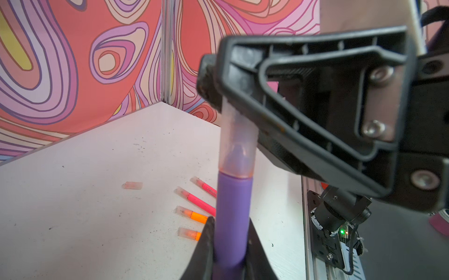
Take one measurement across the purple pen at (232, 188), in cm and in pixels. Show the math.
True size ≈ 1.4 cm
Opposite edges: (217, 188), (251, 190)
Size in the image = √((251 - 217)² + (190 - 188)²) = 34 px
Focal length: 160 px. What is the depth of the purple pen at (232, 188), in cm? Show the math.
Depth = focal length × true size / size in the image = 160 × 1.4 / 34 = 6.6 cm
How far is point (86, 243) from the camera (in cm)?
28.4
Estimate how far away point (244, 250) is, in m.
0.07
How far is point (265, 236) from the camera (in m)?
0.37
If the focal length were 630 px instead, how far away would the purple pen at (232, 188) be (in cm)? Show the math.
Depth = focal length × true size / size in the image = 630 × 1.4 / 34 = 25.9 cm
